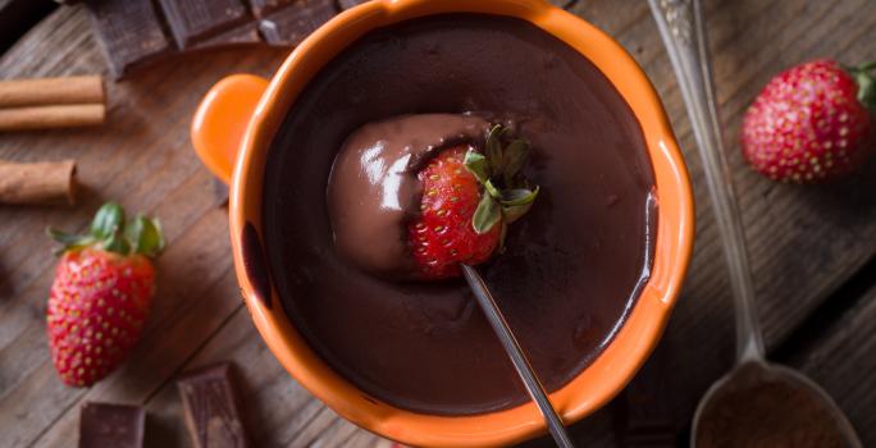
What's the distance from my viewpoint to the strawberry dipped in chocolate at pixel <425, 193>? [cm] 28.9 centimeters
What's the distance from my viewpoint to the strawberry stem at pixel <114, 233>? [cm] 34.8 centimeters
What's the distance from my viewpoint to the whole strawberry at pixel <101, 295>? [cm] 34.3 centimeters
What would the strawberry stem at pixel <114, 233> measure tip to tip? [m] 0.029 meters
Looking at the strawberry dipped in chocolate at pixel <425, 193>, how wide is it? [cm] 3.5 centimeters
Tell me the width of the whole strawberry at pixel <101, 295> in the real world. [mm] 25 millimeters
